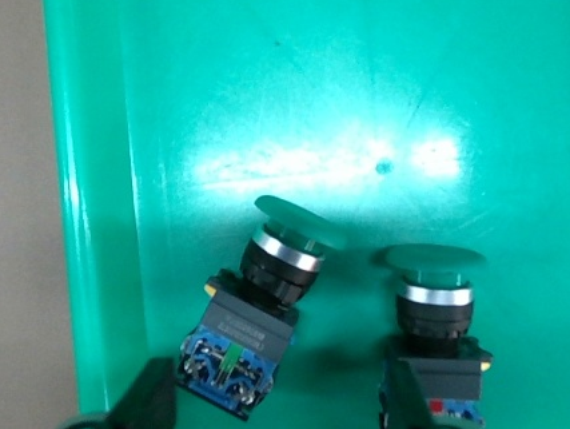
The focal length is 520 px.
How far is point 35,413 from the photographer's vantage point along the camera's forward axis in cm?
22.8

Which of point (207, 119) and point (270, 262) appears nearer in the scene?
point (270, 262)

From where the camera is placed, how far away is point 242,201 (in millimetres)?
219

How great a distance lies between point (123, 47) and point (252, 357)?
0.14m

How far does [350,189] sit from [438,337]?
69 millimetres

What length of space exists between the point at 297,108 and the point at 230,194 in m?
0.05

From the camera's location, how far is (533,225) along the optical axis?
212mm

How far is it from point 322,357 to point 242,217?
6.8 cm

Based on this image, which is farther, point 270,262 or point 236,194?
point 236,194

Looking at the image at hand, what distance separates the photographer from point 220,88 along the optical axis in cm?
21.8

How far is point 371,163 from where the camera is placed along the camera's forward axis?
0.706 ft

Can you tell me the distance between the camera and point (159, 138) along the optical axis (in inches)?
8.66

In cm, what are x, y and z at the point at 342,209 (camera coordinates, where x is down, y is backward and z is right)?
(-0.2, -21.7, 2.4)

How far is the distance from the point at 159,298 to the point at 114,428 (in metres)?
0.10

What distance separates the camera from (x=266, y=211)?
217 mm

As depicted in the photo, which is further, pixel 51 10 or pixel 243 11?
pixel 243 11

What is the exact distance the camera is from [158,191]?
221 mm

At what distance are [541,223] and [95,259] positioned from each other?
18.1 centimetres

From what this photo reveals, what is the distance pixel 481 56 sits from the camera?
211 millimetres

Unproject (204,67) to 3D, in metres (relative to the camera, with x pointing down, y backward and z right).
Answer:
(-0.062, -0.218, -0.034)

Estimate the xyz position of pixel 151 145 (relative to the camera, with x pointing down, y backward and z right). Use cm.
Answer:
(-2.9, -22.0, -5.6)
